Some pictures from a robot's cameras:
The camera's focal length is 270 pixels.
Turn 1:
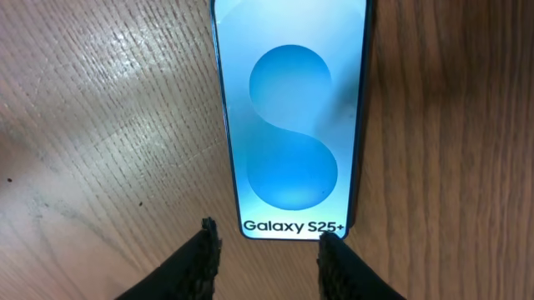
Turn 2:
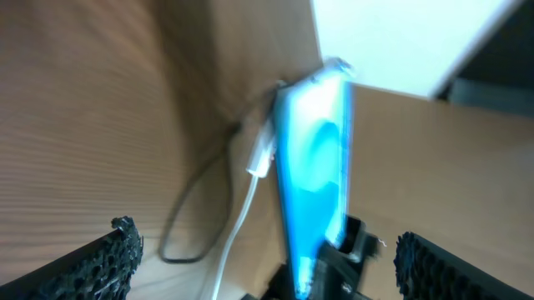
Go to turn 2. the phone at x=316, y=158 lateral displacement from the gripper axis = Right 29 mm
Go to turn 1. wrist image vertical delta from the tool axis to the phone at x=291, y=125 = Up 17 mm
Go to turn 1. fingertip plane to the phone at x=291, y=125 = 74 mm
